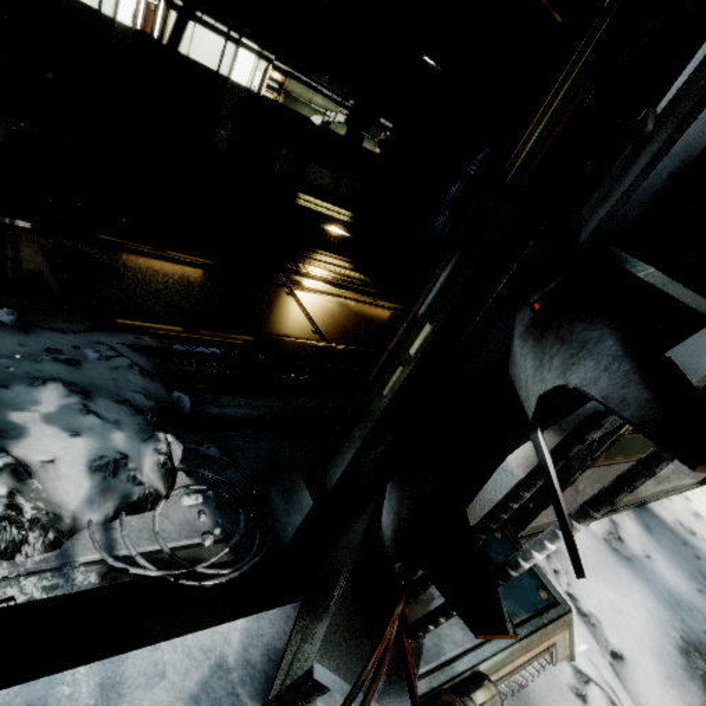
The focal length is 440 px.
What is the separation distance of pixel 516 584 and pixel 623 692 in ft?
4.34

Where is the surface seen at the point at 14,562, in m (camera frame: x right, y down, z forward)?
(-1.39, 0.87, 1.76)

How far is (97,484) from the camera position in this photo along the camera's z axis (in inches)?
82.8

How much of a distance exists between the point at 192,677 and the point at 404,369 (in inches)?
60.5

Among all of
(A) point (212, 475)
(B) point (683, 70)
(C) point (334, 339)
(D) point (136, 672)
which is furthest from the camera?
(C) point (334, 339)

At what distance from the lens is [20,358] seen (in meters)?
3.02

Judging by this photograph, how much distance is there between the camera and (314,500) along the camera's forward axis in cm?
224

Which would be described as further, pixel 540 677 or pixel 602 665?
pixel 602 665

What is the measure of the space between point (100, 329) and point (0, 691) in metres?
2.98

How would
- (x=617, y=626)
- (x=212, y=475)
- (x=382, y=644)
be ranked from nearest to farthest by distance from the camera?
(x=382, y=644), (x=212, y=475), (x=617, y=626)

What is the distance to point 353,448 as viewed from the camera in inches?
84.6

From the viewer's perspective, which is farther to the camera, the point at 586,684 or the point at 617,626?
the point at 617,626

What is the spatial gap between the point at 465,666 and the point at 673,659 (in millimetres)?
2625

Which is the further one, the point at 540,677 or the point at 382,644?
the point at 540,677

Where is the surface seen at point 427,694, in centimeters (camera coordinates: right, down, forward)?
(37, 171, 209)

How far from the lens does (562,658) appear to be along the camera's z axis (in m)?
2.91

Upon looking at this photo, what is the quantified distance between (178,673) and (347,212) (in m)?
8.88

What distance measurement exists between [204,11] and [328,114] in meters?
2.80

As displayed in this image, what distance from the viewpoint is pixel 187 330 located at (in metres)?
4.45

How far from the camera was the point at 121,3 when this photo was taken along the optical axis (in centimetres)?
693

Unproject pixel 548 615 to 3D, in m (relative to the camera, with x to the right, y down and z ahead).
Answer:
(1.34, 1.81, 2.92)

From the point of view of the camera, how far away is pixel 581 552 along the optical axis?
163 inches

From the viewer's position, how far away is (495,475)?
4.42ft
